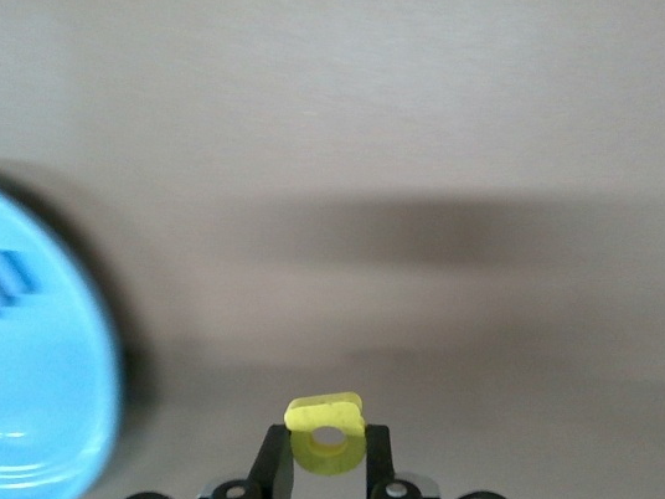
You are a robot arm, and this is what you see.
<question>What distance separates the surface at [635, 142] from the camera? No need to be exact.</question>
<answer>7 in from the camera.</answer>
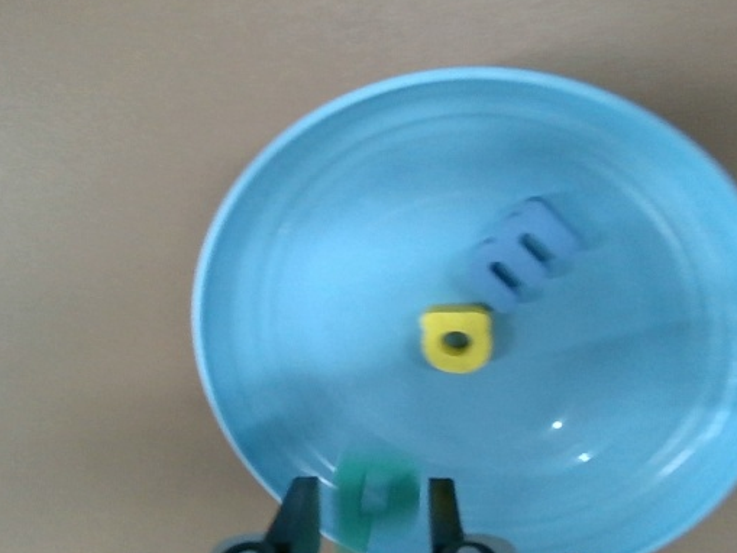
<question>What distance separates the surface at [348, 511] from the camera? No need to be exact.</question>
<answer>8 in from the camera.</answer>
